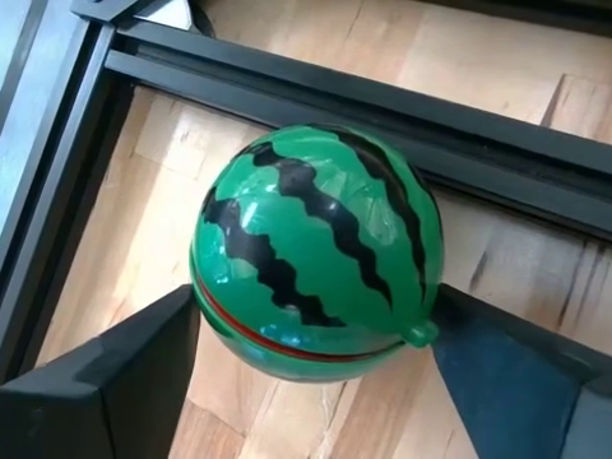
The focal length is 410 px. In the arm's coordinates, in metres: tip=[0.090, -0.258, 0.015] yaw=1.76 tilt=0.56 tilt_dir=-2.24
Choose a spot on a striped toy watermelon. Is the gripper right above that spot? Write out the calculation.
Striped toy watermelon: pixel (307, 242)
Spot straight below the gripper: (316, 300)
Error right in the image: about 0.008 m (as if seen from straight overhead; perspective puts the point's pixel left of the landing spot)
Error up in the image: about 0.014 m
Image right, in the arm's axes = (cos(yaw), sin(yaw)) = (cos(1.76), sin(1.76)) = (-0.188, 0.982)
Image up, in the arm's axes = (-sin(yaw), cos(yaw)) = (-0.982, -0.188)
Move = error right * image right + error up * image up = 0.008 * (-0.188, 0.982) + 0.014 * (-0.982, -0.188) = (-0.015, 0.005) m
Target = tip + move = (0.090, -0.258) + (-0.015, 0.005) = (0.075, -0.253) m
Length of the move = sqrt((-0.015)^2 + 0.005^2) = 0.016 m
Lined up (within 0.02 m)? 0.016 < 0.02, so yes
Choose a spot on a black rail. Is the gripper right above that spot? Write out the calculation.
Black rail: pixel (374, 109)
Spot straight below the gripper: (316, 300)
Error right in the image: about 0.013 m
Error up in the image: about 0.053 m
Image right, in the arm's axes = (cos(yaw), sin(yaw)) = (cos(1.76), sin(1.76)) = (-0.188, 0.982)
Image up, in the arm's axes = (-sin(yaw), cos(yaw)) = (-0.982, -0.188)
Move = error right * image right + error up * image up = 0.013 * (-0.188, 0.982) + 0.053 * (-0.982, -0.188) = (-0.054, 0.003) m
Target = tip + move = (0.090, -0.258) + (-0.054, 0.003) = (0.036, -0.255) m
Length of the move = sqrt((-0.054)^2 + 0.003^2) = 0.054 m
Lined up (within 0.02 m)? 0.054 >= 0.02, so no
